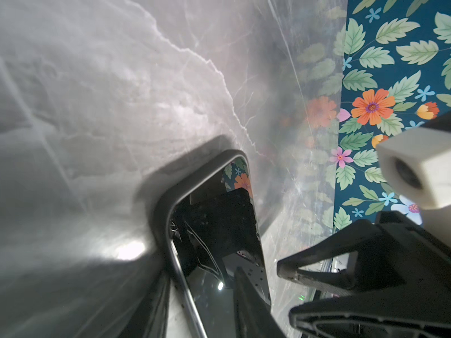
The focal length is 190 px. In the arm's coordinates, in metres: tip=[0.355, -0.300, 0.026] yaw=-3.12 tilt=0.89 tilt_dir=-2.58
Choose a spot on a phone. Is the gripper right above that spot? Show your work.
Phone: at (215, 234)
Going straight down, the gripper lands at: (187, 272)
Gap right in the image ≈ 0.019 m
Gap up in the image ≈ 0.015 m
Image right, in the arm's axes = (cos(yaw), sin(yaw)) = (cos(-3.12), sin(-3.12)) = (-1.000, -0.022)
Image up, in the arm's axes = (-sin(yaw), cos(yaw)) = (0.022, -1.000)
Move = gap right × image right + gap up × image up = 0.019 × (-1.000, -0.022) + 0.015 × (0.022, -1.000) = (-0.019, -0.015) m
New position = tip + move = (0.355, -0.300) + (-0.019, -0.015) = (0.336, -0.315) m
Distance to move = √((-0.019)² + (-0.015)²) = 0.024 m
Lined up (within 0.02 m)? 0.024 ≥ 0.02, so no
